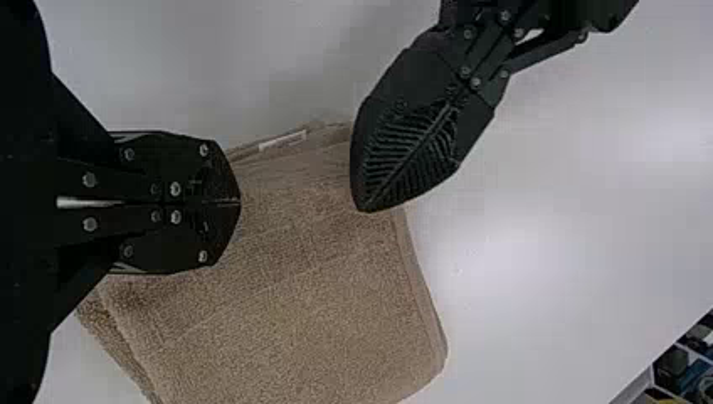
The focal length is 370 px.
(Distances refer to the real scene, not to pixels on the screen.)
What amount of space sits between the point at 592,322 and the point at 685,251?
0.547 feet

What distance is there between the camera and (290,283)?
215 mm

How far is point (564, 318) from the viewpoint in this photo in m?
0.376

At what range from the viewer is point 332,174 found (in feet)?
0.715

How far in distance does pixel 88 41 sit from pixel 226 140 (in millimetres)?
81

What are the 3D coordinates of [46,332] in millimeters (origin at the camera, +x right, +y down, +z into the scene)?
(-84, 35, 96)

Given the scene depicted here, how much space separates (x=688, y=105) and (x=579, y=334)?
0.896 ft

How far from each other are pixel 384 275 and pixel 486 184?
124mm

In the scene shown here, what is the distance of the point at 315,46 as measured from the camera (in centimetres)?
22.7

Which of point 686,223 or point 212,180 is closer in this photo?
point 212,180

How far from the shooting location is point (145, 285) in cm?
18.1

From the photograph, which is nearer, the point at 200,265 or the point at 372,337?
the point at 200,265

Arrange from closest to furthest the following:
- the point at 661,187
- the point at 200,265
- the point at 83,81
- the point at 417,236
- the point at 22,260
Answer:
the point at 22,260 < the point at 200,265 < the point at 83,81 < the point at 417,236 < the point at 661,187

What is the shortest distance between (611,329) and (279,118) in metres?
0.430

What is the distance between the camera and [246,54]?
0.213 m

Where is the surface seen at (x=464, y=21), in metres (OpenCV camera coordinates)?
(0.047, -0.082, 0.166)

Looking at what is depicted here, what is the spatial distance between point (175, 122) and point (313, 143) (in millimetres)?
78

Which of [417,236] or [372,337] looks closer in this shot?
[372,337]

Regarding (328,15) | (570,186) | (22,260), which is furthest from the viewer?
(570,186)

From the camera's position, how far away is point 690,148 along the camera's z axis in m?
0.407

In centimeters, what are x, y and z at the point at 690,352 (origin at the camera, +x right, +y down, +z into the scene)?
(182.6, 84.6, 201.9)

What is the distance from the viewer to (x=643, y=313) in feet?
1.415

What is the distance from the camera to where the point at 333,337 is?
0.754 ft
